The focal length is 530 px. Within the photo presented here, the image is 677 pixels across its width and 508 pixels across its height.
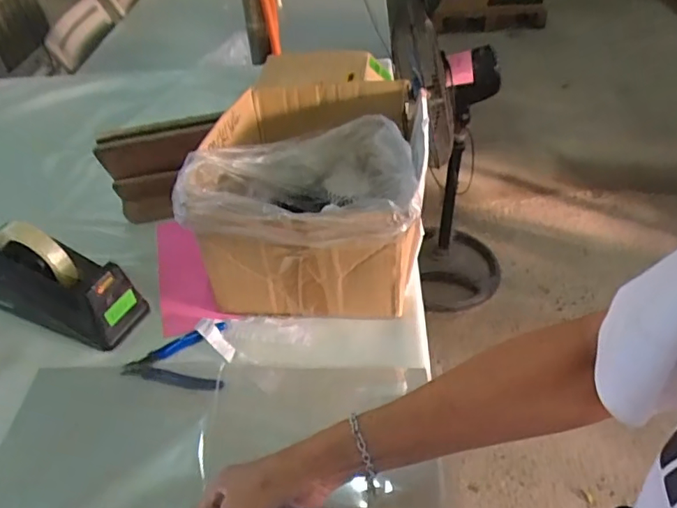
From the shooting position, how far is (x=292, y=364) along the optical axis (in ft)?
1.948

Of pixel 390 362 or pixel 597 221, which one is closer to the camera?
pixel 390 362

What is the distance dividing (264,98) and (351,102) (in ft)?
0.395

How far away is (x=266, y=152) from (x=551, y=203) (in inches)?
59.32

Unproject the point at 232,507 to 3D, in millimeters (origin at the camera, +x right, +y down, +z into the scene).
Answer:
(-78, 187, 392)

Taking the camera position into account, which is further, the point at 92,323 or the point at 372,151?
the point at 372,151

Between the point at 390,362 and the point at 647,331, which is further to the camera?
the point at 390,362

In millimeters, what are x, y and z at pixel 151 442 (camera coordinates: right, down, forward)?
(-194, 196, 555)

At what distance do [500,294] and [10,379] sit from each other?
4.480 ft

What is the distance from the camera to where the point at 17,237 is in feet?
1.922

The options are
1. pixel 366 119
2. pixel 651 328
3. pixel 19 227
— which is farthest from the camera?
pixel 366 119

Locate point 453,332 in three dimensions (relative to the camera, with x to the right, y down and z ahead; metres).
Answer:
(0.335, 0.229, 1.557)

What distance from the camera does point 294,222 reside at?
520 millimetres

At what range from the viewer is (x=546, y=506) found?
4.093ft

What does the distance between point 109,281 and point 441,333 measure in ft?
3.693

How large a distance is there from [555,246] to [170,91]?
1.280 m

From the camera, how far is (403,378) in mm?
592

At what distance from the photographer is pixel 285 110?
0.744 m

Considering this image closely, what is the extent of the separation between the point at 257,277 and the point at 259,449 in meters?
0.187

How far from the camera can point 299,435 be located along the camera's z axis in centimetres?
58.7

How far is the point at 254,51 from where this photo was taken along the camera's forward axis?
1137 mm

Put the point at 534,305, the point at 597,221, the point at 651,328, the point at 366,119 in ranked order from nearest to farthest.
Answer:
the point at 651,328 → the point at 366,119 → the point at 534,305 → the point at 597,221

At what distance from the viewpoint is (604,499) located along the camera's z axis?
1.235 meters
